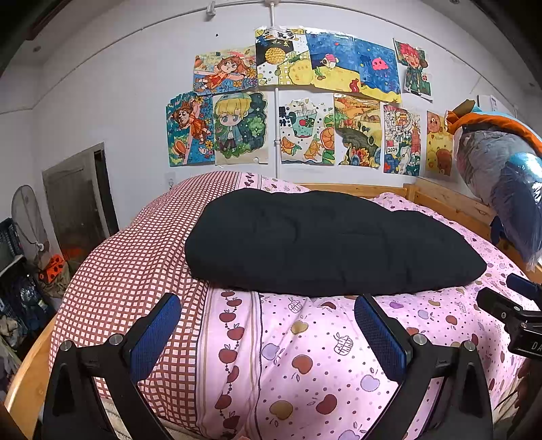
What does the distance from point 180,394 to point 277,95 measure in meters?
1.049

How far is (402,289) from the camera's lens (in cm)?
24.8

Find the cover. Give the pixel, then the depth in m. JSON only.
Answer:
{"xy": [136, 264], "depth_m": 0.268}

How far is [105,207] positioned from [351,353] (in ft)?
4.618

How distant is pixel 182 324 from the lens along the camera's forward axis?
0.213 meters

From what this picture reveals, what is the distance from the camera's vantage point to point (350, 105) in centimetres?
80.9

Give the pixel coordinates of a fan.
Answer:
(27, 217)

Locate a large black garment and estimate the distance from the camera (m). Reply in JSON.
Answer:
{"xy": [325, 240], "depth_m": 0.254}

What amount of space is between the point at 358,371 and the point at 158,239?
34.6cm

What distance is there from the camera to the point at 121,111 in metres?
0.806

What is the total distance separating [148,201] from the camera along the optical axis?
103.6cm

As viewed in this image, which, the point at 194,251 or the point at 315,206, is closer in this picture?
the point at 194,251

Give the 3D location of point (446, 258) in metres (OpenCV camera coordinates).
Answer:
(0.290, 0.037, 0.243)

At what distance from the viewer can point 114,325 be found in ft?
0.594

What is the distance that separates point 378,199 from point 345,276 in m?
0.687

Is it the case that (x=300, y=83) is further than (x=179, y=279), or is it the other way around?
(x=300, y=83)

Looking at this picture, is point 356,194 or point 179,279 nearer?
point 179,279

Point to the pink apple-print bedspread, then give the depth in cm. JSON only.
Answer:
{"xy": [304, 366], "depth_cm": 16.4}

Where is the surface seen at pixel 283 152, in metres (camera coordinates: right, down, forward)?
(0.074, -0.387, 0.924)

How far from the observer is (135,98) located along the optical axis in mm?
782

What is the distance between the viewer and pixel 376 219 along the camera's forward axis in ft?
0.980
